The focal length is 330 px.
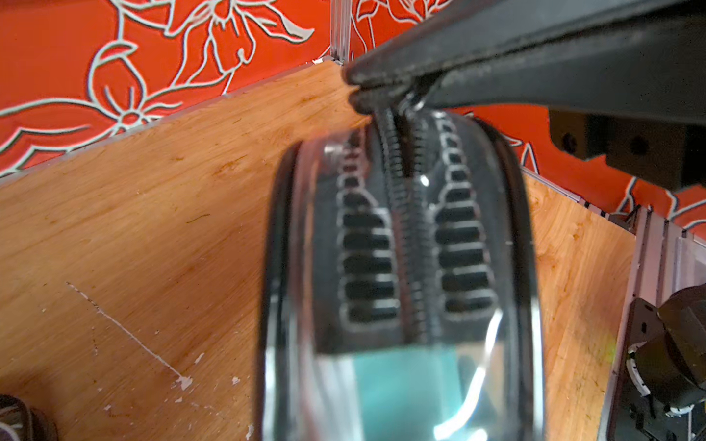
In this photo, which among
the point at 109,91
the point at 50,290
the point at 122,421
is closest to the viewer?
the point at 122,421

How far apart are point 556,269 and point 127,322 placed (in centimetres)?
51.5

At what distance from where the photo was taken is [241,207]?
477mm

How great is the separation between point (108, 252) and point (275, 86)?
39.6cm

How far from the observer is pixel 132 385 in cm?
34.4

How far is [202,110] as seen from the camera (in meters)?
0.603

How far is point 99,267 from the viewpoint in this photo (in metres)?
0.415

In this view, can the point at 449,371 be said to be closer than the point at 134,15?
Yes

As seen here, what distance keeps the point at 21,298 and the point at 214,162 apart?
0.782 feet

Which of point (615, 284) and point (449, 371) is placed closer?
point (449, 371)

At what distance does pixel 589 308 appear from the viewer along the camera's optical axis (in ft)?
1.325

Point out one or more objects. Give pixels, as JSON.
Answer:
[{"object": "white cable", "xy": [465, 412]}, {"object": "black-rimmed clear oval case", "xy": [403, 270]}]

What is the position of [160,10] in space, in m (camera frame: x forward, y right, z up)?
(0.517, -0.283, 0.297)

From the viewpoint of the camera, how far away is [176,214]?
46.4 centimetres

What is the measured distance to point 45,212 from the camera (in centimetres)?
45.5

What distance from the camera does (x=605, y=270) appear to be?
0.441m

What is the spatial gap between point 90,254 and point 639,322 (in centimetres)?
66.9

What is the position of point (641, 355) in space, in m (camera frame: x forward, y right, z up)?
(0.342, 0.326, -0.144)
